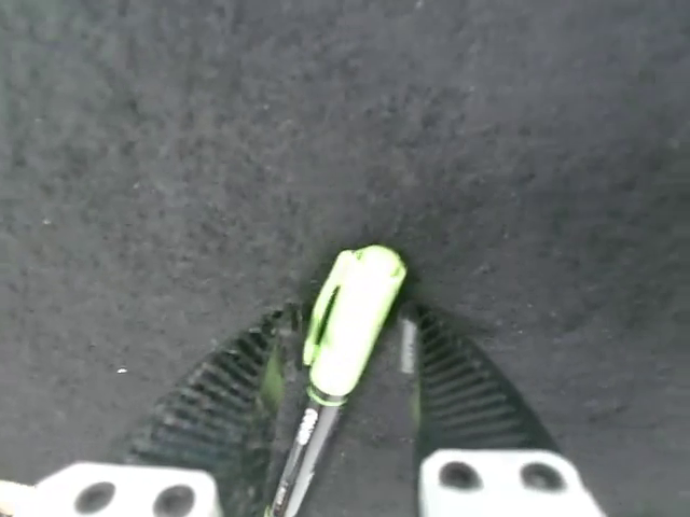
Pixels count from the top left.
Between pixel [292, 195] and pixel [108, 348], the one that lies farther from the camera is pixel [108, 348].
Comparing pixel [253, 243] with pixel [161, 338], the object at greater depth is pixel [161, 338].
The scene depth at the green-capped pen near [349, 312] is 12.0 cm.
Looking at pixel [254, 371] and pixel [378, 374], the camera sits closer to pixel [254, 371].
In camera coordinates, pixel [639, 474] has a depth of 13.8 cm.
distance from pixel [254, 371] to the green-capped pen near [349, 312] is roughly 2.9 cm
